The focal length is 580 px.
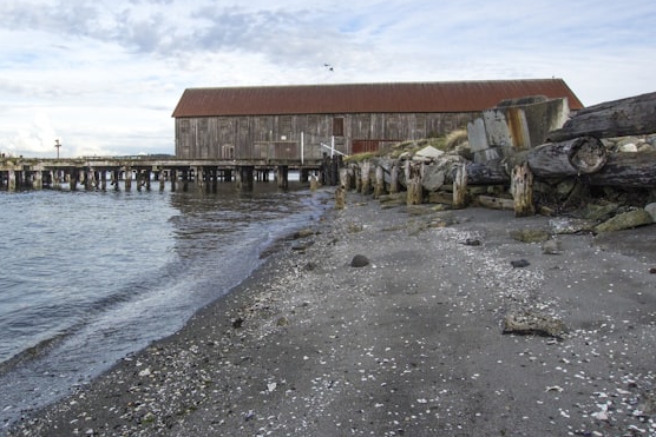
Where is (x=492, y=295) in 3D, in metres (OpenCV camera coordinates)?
(1.74, 0.82, 6.81)

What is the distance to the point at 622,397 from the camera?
13.9 feet

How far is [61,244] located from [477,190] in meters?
11.5

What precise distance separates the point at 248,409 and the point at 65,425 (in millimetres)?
1517

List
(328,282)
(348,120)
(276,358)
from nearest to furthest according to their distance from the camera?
(276,358) → (328,282) → (348,120)

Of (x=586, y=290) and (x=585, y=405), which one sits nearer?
(x=585, y=405)

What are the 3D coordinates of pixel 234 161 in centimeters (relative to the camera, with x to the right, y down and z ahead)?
(-705, -422, 4233)

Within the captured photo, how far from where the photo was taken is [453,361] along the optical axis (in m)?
5.08

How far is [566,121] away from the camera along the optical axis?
1178 centimetres

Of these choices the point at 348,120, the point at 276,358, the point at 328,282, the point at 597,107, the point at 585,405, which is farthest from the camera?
the point at 348,120

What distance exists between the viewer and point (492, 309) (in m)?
6.33

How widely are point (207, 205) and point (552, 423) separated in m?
27.1

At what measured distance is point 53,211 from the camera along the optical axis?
26.8 metres

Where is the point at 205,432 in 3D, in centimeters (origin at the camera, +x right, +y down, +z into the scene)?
(-90, 155, 419)

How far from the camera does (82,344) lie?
7005mm

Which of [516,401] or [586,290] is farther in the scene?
[586,290]

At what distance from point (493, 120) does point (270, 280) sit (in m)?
7.26

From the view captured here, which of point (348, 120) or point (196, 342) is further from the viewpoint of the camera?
point (348, 120)

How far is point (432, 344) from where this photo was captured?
5.54m

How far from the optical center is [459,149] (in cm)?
1924

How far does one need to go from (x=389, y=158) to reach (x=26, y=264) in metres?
16.3

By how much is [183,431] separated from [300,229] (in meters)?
13.0

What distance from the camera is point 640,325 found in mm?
5426
